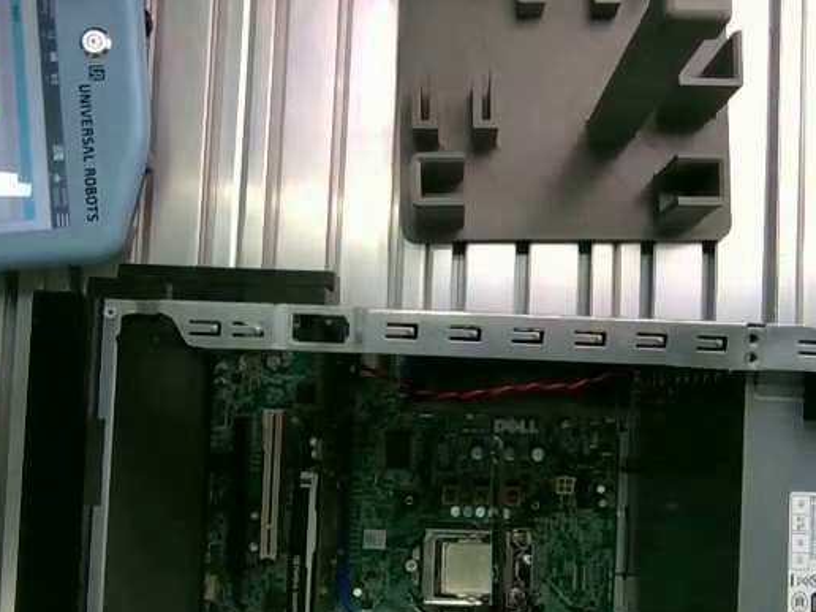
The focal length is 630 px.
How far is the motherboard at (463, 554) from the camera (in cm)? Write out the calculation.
Real size ≈ 24.2 cm
Opposite edges: (206, 542), (613, 562)
Size in the image = sqrt((613 - 206)^2 + (562 - 542)^2) = 407 px
Distance = focal length * real size / size in the image = 630 * 24.2 / 407 = 37.5 cm
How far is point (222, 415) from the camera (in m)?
0.370
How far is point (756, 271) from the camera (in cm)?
39.5
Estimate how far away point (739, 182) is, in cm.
39.7
